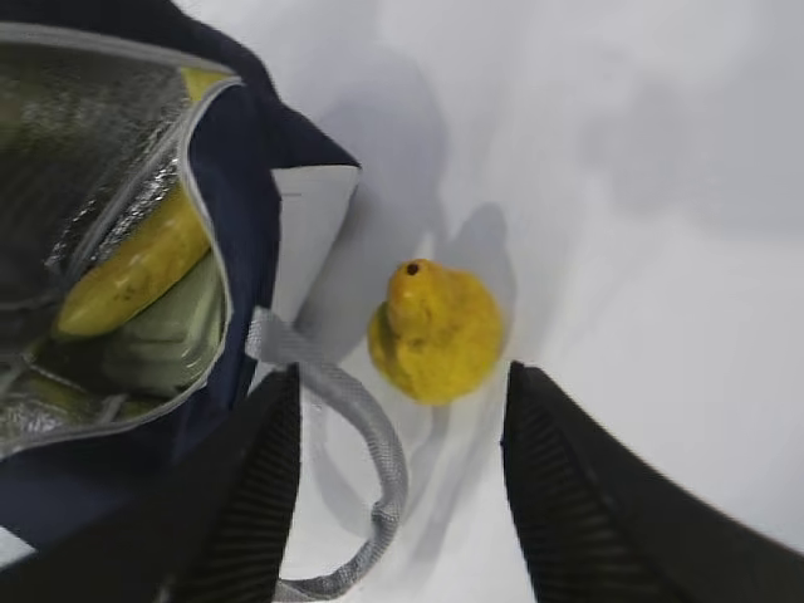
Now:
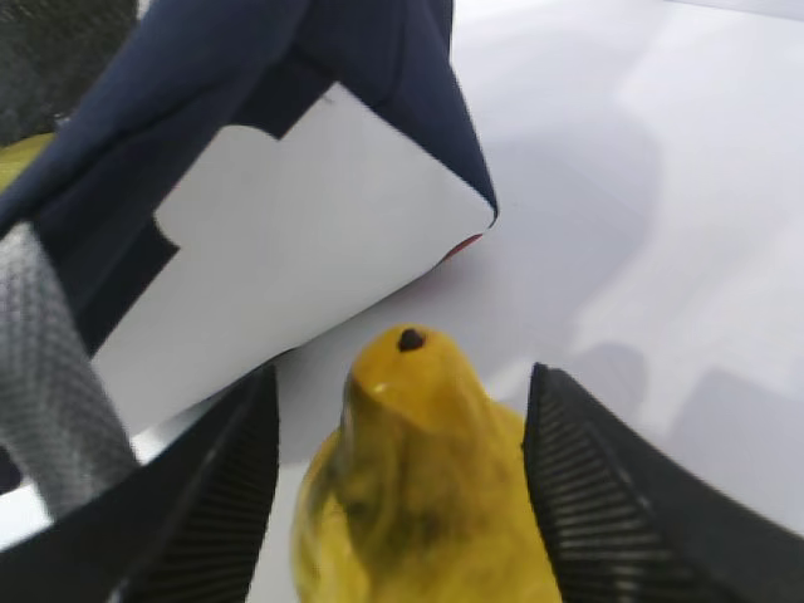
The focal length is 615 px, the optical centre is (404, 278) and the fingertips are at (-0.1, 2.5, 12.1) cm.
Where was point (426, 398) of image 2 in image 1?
[430, 288]
